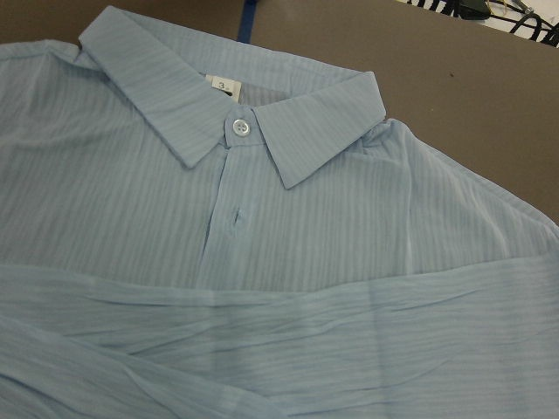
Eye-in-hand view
Quick one: depth of the spot at (401, 111)?
32.5 cm.

What is the distance between the camera and the spot at (192, 246)?
23.7 cm.

Distance between the spot at (18, 243) and the spot at (465, 44) please
39.5 cm.

